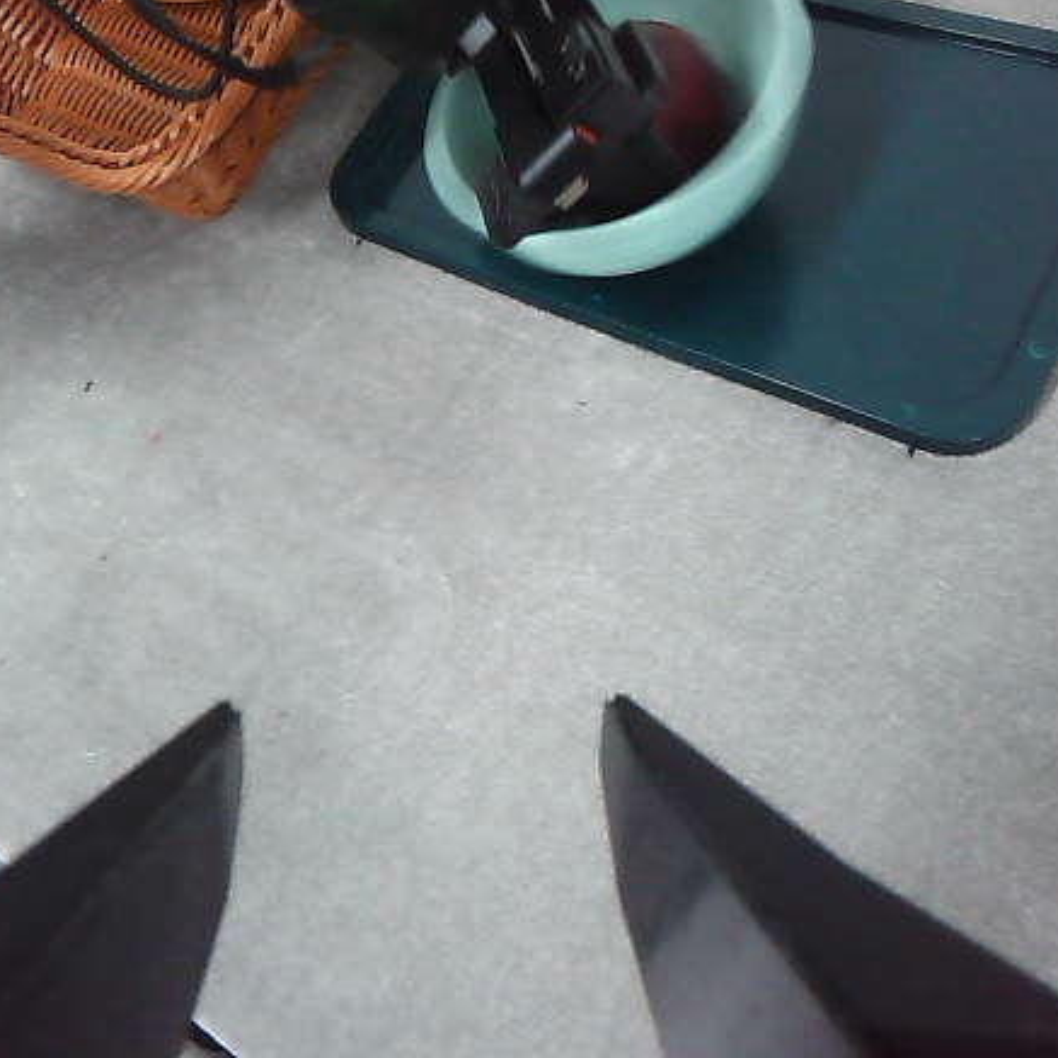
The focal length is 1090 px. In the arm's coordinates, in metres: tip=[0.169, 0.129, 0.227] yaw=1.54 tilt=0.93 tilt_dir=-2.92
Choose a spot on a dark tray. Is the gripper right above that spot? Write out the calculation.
Dark tray: at (906, 289)
Going straight down, the gripper lands at: (656, 952)
Gap right in the image ≈ 0.100 m
Gap up in the image ≈ 0.195 m
Image right, in the arm's axes = (cos(yaw), sin(yaw)) = (cos(1.54), sin(1.54)) = (0.031, 1.000)
Image up, in the arm's axes = (-sin(yaw), cos(yaw)) = (-1.000, 0.031)
Move = gap right * image right + gap up * image up = 0.100 * (0.031, 1.000) + 0.195 * (-1.000, 0.031) = (-0.192, 0.106) m
Target = tip + move = (0.169, 0.129) + (-0.192, 0.106) = (-0.023, 0.235) m
Length of the move = sqrt((-0.192)^2 + 0.106^2) = 0.219 m
Lined up (within 0.02 m)? 0.219 >= 0.02, so no
